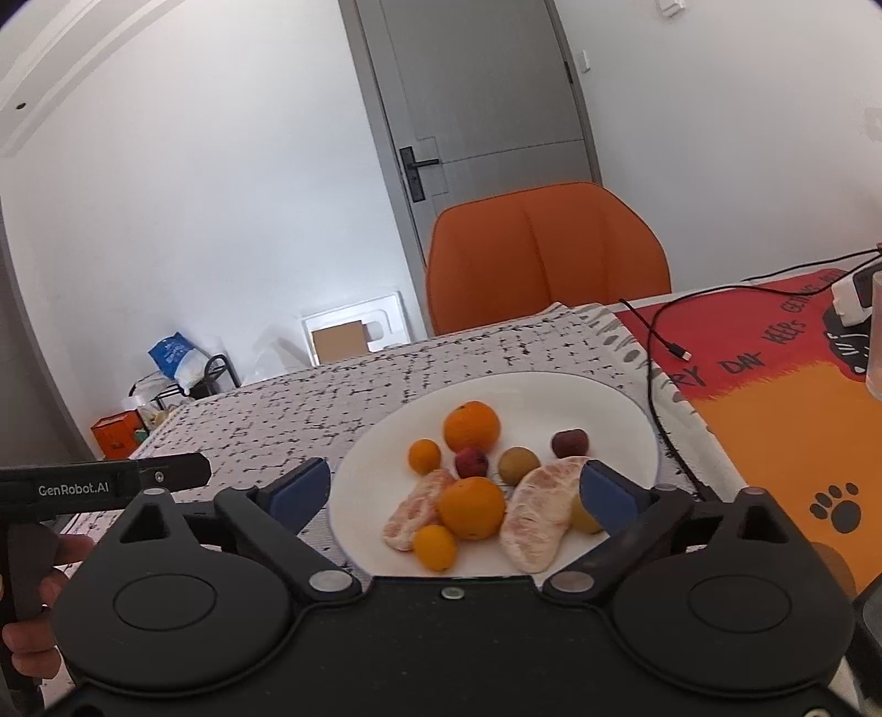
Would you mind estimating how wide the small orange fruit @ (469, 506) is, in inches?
1.5 inches
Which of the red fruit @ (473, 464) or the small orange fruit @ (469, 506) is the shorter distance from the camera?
The small orange fruit
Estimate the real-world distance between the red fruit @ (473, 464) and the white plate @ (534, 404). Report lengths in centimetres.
7.4 centimetres
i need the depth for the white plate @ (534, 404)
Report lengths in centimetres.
31.0 centimetres
